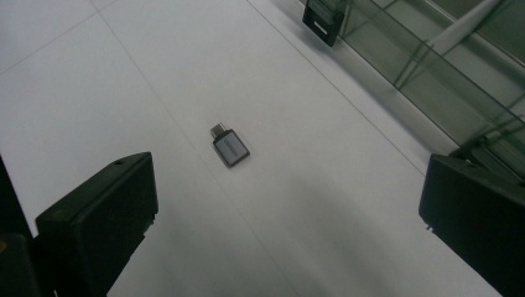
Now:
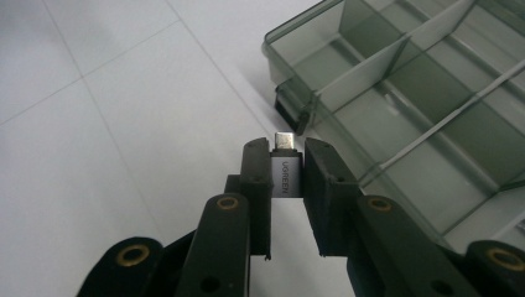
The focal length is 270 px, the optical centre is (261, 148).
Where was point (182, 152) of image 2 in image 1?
[210, 74]
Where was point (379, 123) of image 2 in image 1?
[411, 30]
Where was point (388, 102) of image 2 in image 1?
[418, 10]
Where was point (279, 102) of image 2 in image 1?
[309, 8]
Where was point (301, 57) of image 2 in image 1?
out of view
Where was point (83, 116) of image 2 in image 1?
[103, 48]
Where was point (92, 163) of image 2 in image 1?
[117, 91]
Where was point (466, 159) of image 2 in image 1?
[505, 57]
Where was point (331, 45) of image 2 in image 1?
out of view
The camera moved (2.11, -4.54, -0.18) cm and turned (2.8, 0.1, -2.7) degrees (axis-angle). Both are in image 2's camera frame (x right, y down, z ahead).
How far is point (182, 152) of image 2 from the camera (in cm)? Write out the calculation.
Match in image 1: (210, 74)
Lens distortion: small
With the camera's turn undone = (210, 74) rotated by (-2.8, -0.1, 2.7) degrees = (213, 86)
Parallax in y = 86 - 152 = -66 px
Pixels from centre = 86 - 148 = -62 px
Depth = (focal length * move down - pixels from centre * move ahead) / parallax = (270 * (-4.54) - (-62) * (-0.18)) / (-66) = (-1225.8 - 11.16) / (-66) = -1236.96 / (-66) = 18.7 cm
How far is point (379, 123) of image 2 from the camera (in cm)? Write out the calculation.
Match in image 1: (411, 30)
Lens distortion: small
With the camera's turn undone = (411, 30) rotated by (-2.8, -0.1, 2.7) degrees = (412, 52)
Parallax in y = 52 - 123 = -71 px
Pixels from centre = 52 - 148 = -96 px
Depth = (focal length * move down - pixels from centre * move ahead) / parallax = (270 * (-4.54) - (-96) * (-0.18)) / (-71) = (-1225.8 - 17.28) / (-71) = -1243.08 / (-71) = 17.5 cm
